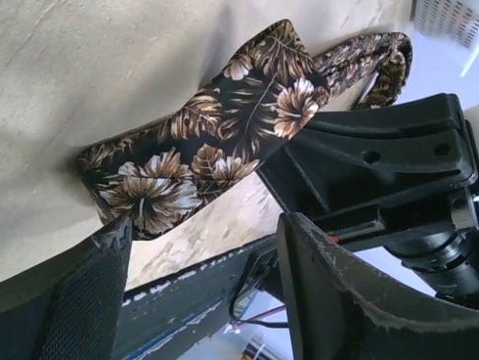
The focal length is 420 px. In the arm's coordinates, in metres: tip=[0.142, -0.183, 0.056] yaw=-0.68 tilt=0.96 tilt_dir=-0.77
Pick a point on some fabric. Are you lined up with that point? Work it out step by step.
Fabric: pixel (154, 171)
Going straight down, the gripper lands at: (193, 209)
Offset right in the picture: about -0.002 m
Offset up in the picture: about 0.015 m
Picture right, in the arm's axes = (cos(yaw), sin(yaw)) = (cos(-0.68), sin(-0.68)) = (0.778, -0.629)
Picture up, in the arm's axes = (-sin(yaw), cos(yaw)) = (0.629, 0.778)
Move = offset right * picture right + offset up * picture up = -0.002 * (0.778, -0.629) + 0.015 * (0.629, 0.778) = (0.008, 0.013) m
Goal = tip + move = (0.142, -0.183) + (0.008, 0.013) = (0.150, -0.170) m
Length of the move = sqrt(0.008^2 + 0.013^2) = 0.015 m
Lined up (within 0.02 m)? 0.015 < 0.02, so yes
